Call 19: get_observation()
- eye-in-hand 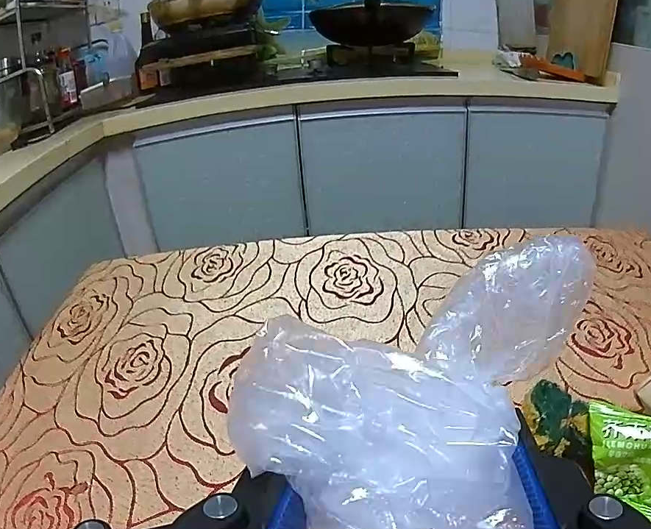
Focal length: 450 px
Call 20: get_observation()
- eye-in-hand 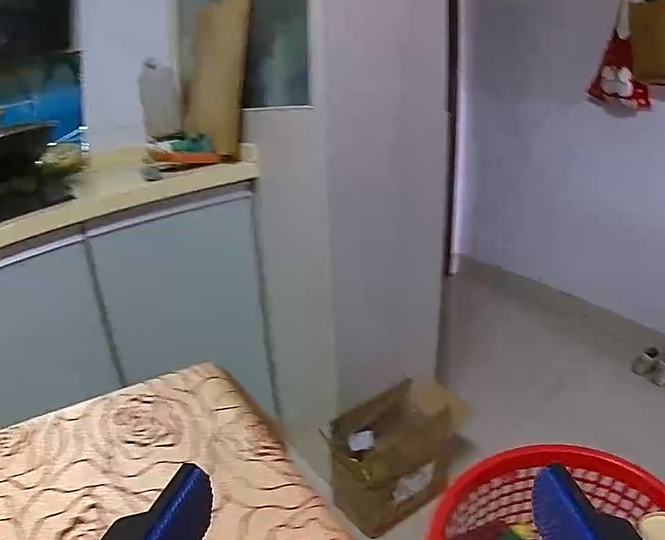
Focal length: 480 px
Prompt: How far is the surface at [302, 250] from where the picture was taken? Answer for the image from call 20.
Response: Roughly 96.7cm from the viewpoint.

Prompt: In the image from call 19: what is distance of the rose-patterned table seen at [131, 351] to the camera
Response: Looks like 33.9cm.

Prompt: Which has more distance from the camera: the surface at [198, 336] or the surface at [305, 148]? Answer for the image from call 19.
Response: Probably the surface at [305, 148].

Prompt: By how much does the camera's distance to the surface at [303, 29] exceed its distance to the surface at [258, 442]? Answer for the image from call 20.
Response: It's 43.4cm deeper.

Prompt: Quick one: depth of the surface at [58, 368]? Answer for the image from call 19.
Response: Estimated at 32.7cm.

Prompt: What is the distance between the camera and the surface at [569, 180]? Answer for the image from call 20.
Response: It's roughly 186.3cm from the lens.

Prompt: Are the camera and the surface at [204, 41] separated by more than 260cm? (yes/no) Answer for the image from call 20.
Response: no

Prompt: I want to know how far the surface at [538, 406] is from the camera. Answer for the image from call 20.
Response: It's about 139.1cm away.

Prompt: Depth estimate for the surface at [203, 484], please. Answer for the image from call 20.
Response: 10.2cm or so.

